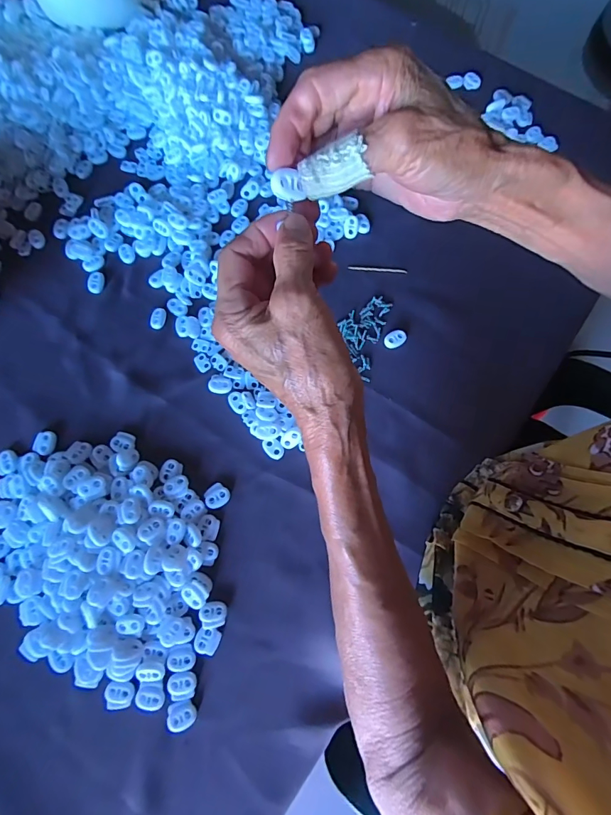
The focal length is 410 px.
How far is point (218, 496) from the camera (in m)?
0.36
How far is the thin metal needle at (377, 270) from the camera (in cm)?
43.4
